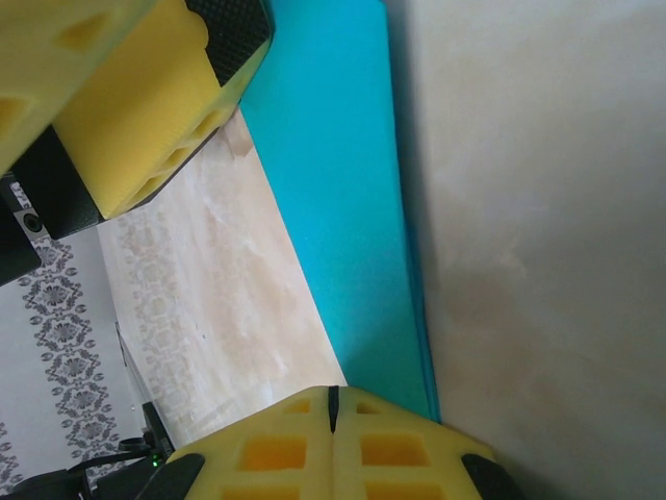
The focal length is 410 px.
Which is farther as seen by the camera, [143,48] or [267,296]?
[267,296]

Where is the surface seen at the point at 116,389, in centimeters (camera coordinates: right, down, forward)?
(-35.4, 21.9, 66.1)

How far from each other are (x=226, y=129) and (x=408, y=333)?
0.282ft

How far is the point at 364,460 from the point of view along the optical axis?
69 millimetres

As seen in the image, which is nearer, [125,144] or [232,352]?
[125,144]

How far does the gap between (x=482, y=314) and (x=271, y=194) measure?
2.62 inches

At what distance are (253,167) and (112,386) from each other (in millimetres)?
682

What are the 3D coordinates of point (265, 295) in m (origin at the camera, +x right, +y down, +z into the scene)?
(-0.021, 0.013, 0.127)

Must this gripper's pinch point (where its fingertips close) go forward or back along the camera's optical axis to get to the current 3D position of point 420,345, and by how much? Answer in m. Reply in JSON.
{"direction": "back", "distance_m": 0.021}

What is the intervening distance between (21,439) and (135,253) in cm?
48.7

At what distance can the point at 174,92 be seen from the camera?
88 mm

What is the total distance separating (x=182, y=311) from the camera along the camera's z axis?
0.23 meters

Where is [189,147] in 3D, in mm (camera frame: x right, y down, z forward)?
(-37, -28, 106)

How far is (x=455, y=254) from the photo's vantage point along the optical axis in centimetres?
6.3

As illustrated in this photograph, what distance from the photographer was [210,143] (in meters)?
0.14

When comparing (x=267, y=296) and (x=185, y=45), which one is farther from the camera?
(x=267, y=296)

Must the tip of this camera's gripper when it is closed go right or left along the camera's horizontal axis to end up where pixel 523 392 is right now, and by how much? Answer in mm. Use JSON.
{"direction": "right", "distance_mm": 27}

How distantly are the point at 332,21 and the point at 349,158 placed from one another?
0.02m

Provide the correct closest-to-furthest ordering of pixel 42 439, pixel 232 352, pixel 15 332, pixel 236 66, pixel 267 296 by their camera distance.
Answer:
1. pixel 236 66
2. pixel 267 296
3. pixel 232 352
4. pixel 15 332
5. pixel 42 439

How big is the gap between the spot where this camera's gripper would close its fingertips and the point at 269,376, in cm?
5.3

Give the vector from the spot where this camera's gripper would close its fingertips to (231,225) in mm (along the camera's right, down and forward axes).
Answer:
(-35, -45, 45)

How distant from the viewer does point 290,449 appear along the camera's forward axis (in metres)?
0.07

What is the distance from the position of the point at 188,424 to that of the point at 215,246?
0.651ft

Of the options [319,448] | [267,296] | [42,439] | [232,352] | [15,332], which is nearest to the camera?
[319,448]

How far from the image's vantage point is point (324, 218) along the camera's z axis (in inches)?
3.43

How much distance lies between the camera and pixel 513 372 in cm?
5.9

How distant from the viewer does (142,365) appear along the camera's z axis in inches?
18.40
